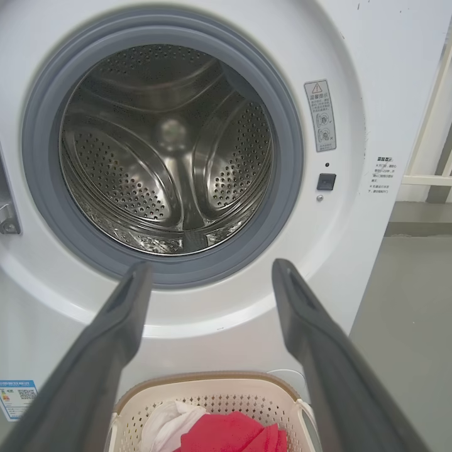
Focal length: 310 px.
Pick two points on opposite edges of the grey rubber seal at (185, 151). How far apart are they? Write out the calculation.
True size ≈ 33.2 cm
Endpoints: (24, 115), (301, 177)
Apparent size = √((301 − 24)² + (177 − 115)²) = 284 px
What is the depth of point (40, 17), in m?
0.290
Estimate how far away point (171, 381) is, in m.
0.502
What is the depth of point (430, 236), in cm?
138.3
